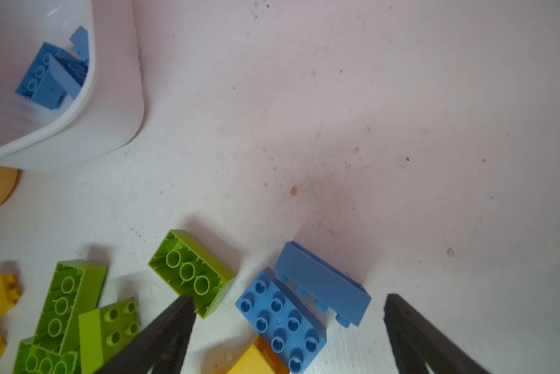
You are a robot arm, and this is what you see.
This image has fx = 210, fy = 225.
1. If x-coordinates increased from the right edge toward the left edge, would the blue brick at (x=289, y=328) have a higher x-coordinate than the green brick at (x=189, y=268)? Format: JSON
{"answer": "no"}
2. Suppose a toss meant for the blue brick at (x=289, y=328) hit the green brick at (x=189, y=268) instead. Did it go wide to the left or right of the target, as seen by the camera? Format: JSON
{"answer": "left"}
